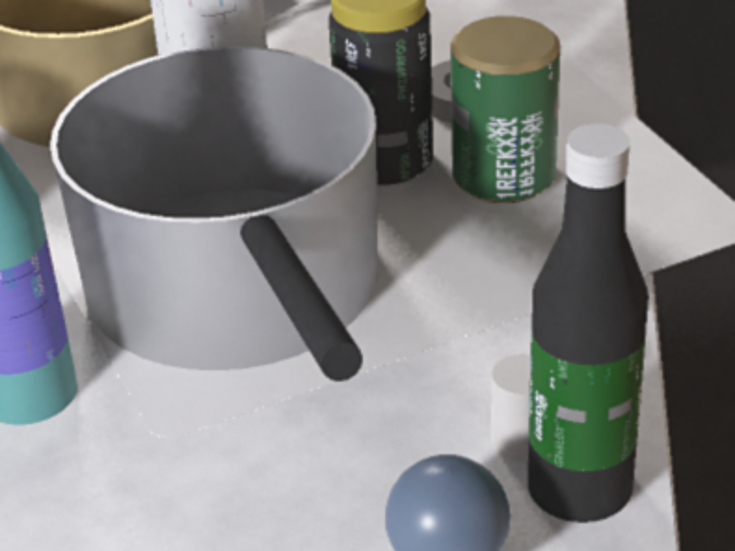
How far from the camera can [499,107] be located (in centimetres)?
110.8

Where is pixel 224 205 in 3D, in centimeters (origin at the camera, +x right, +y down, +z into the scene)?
(-10.0, -4.8, 116.4)

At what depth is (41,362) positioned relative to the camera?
97.8cm

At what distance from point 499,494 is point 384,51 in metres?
0.367

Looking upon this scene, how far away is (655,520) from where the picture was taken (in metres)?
0.913

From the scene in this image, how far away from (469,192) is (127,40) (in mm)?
266

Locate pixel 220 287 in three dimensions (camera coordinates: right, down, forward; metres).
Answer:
(-0.087, 0.007, 0.989)

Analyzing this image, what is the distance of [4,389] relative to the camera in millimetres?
982

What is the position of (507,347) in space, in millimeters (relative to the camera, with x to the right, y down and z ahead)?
(87, 45, 1037)

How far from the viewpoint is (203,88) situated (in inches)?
44.49

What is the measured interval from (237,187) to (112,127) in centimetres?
10.9

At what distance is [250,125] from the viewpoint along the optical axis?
1147mm

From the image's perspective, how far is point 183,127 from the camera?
1143 millimetres

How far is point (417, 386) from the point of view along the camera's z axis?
101.1cm

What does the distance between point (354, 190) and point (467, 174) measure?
0.167 metres

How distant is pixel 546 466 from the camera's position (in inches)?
35.46
